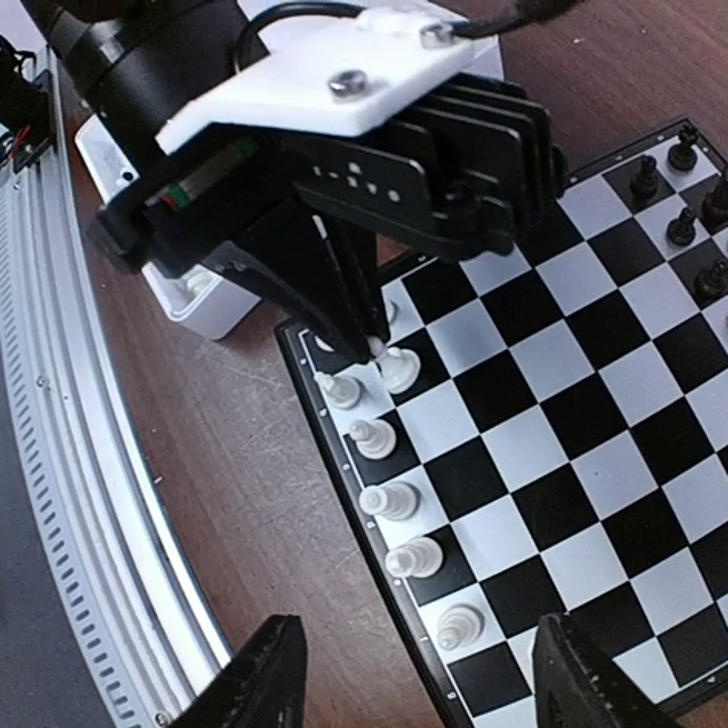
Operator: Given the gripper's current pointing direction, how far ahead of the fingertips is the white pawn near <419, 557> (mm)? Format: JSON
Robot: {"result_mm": 113}
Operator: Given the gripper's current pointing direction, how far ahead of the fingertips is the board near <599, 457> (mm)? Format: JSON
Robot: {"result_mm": 131}
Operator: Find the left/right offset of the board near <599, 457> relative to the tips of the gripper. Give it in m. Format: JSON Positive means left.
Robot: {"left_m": -0.085}
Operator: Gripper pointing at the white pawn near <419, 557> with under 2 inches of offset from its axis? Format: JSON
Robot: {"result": false}
